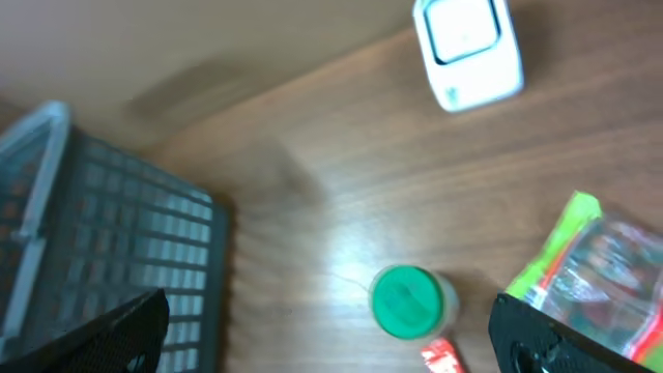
Q1. Are the jaws located left of the green bag at (591, 258) in this frame?
A) No B) Yes
A1. B

Q2. Which way does the white scanner at (468, 51) have to go in the picture to reach the green bag at (591, 258)? Up or down?
A) down B) up
A2. A

Q3. Seen from the wrist camera, is moving the white scanner at (468, 51) toward the green bag at (591, 258) a move to the right or to the left?
A) right B) left
A3. A

